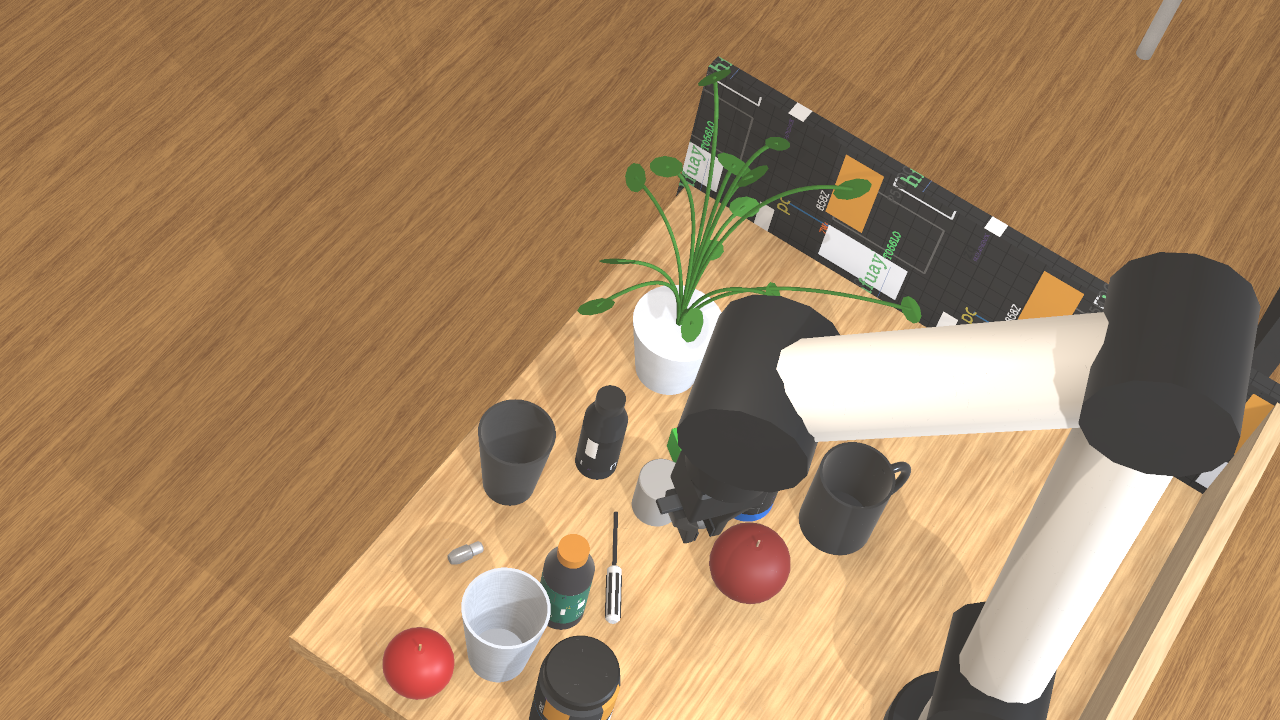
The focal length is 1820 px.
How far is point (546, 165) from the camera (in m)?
2.907
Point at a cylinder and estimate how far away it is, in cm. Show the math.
Position in the image: (652, 490)
Edges: (649, 524), (657, 459)
Size in pixels = sqrt((657 - 649)**2 + (524 - 459)**2) = 65 px
True size ~ 6.8 cm
Distance from the camera = focal length * true size / size in pixels = 1820 * 6.8 / 65 = 190.4 cm
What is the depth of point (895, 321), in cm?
206.7
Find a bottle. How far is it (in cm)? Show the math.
Position in the image: (568, 580)
Edges: (542, 575), (590, 587)
Size in pixels = sqrt((590 - 542)**2 + (587 - 575)**2) = 49 px
True size ~ 4.8 cm
Distance from the camera = focal length * true size / size in pixels = 1820 * 4.8 / 49 = 178.3 cm
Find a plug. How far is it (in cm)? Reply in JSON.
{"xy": [465, 553], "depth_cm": 181.4}
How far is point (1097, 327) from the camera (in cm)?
123.5
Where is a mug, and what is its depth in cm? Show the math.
Position in the image: (854, 486)
Edges: (814, 546), (877, 450)
Size in pixels = sqrt((877 - 814)**2 + (546 - 450)**2) = 115 px
True size ~ 12.0 cm
Distance from the camera = focal length * true size / size in pixels = 1820 * 12.0 / 115 = 189.9 cm
